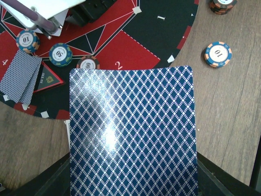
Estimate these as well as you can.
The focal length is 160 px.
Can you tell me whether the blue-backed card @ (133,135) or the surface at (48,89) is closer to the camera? blue-backed card @ (133,135)
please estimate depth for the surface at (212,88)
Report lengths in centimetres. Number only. 25.8
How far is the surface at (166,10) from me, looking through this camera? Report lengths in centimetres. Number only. 27.5
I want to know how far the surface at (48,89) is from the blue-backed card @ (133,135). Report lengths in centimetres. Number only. 26.0
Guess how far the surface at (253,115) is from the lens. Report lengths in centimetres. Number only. 24.8
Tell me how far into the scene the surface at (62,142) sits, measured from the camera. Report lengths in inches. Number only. 10.8
